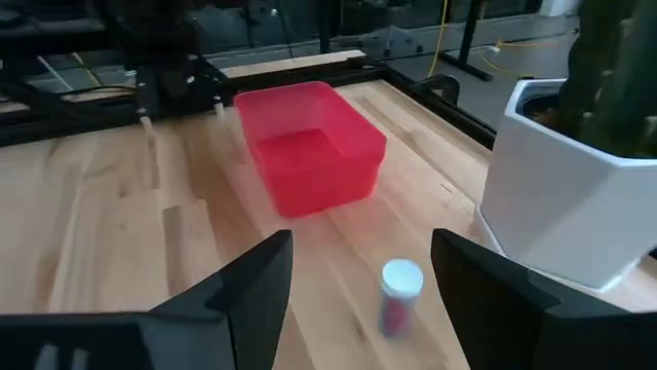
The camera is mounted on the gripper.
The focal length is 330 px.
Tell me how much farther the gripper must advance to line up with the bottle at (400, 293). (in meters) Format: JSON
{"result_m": 0.075}
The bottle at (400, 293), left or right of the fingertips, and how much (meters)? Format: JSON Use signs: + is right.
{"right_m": 0.030}
